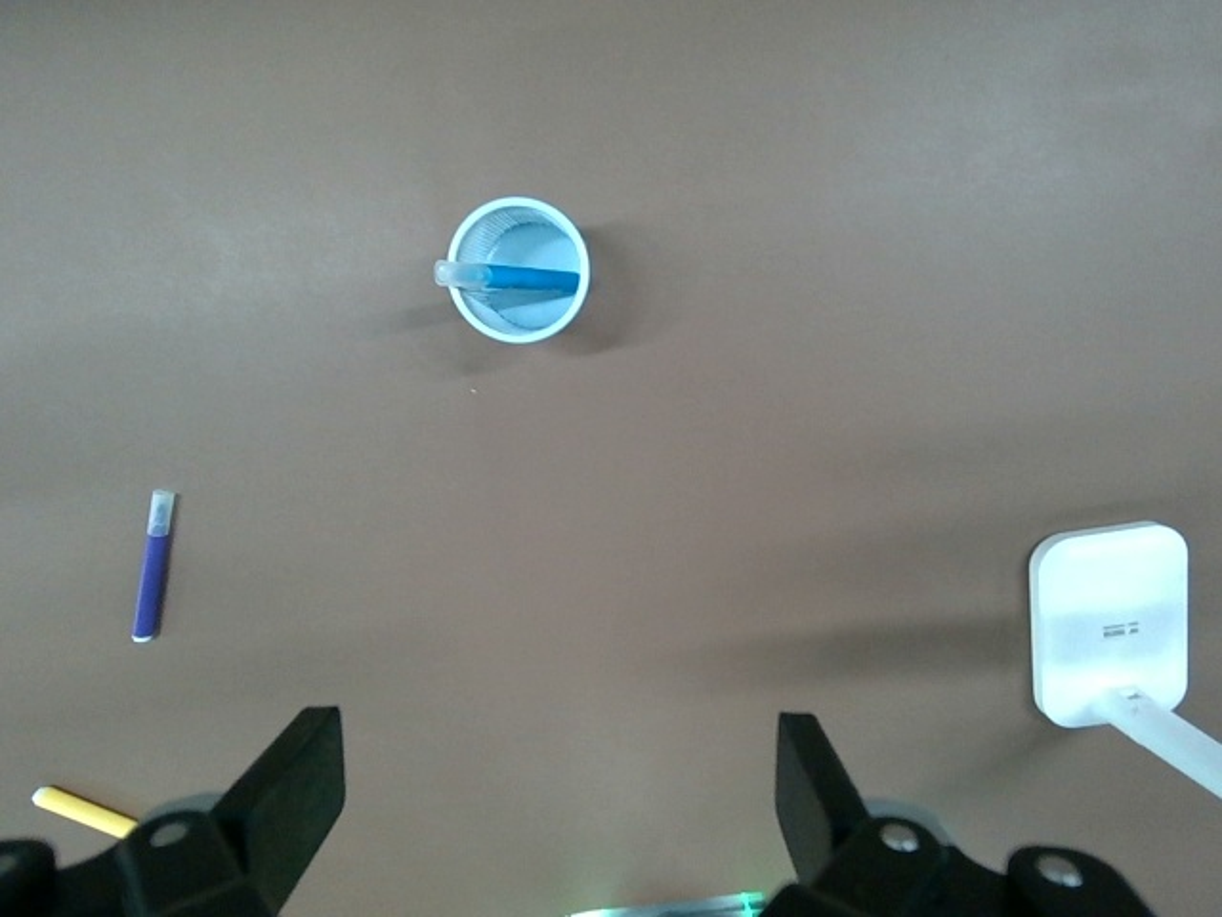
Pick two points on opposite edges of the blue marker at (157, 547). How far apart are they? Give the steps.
True size ~ 12.9 cm
Edge pixels: (144, 640), (166, 491)
Size in the image = sqrt((166 - 144)**2 + (640 - 491)**2) = 151 px
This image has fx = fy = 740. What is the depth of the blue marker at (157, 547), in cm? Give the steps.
Depth = focal length * true size / size in the image = 740 * 12.9 / 151 = 63.2 cm
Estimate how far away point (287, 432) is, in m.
0.585
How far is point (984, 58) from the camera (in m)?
0.526
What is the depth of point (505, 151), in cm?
54.3
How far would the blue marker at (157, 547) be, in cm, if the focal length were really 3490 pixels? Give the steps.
Depth = focal length * true size / size in the image = 3490 * 12.9 / 151 = 298.2 cm
